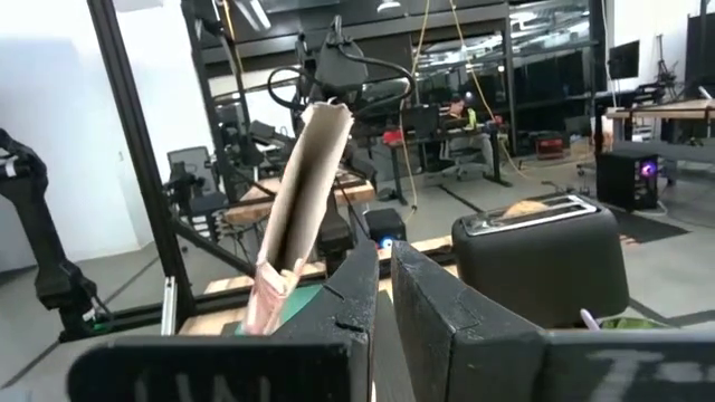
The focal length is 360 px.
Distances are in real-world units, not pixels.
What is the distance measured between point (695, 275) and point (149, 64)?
4665 millimetres

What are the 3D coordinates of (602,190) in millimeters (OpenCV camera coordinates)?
(2296, -67, 3355)

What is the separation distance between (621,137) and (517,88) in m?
1.686

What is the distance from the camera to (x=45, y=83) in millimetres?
3610

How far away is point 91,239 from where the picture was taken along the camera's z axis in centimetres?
392.0

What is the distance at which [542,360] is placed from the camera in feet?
0.123

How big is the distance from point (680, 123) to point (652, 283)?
1.916 meters

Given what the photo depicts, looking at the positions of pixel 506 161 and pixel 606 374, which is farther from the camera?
pixel 506 161

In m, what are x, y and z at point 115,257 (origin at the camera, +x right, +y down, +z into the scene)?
(-2.622, 0.654, 3.951)

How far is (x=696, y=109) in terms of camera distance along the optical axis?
262.4 centimetres

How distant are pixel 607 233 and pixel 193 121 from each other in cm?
389.1

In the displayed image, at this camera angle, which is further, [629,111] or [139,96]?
[629,111]

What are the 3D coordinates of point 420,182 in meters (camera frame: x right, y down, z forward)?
(0.841, -0.196, 4.721)

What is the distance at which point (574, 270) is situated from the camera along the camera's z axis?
53.9 cm

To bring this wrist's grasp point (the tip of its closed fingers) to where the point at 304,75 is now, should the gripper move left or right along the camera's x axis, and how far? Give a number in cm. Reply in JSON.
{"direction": "left", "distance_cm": 8.4}

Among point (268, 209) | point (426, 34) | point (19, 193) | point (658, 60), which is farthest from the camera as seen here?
point (426, 34)

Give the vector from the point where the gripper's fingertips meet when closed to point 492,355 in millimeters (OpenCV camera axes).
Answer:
(8, 3, -61)

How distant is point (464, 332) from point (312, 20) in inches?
195.29

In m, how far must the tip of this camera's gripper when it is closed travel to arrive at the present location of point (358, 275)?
0.029

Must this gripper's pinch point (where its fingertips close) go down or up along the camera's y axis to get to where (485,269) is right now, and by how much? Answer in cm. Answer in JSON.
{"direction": "down", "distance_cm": 9.2}

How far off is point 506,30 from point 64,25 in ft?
16.420

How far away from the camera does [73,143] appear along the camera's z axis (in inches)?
147.18

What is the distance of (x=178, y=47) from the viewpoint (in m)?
3.649

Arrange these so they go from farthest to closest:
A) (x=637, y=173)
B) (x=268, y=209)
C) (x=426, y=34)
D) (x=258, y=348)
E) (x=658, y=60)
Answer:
(x=426, y=34)
(x=658, y=60)
(x=637, y=173)
(x=268, y=209)
(x=258, y=348)

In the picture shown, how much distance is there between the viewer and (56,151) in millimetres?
3727

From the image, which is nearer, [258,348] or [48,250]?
[258,348]

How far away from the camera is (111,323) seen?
0.826 m
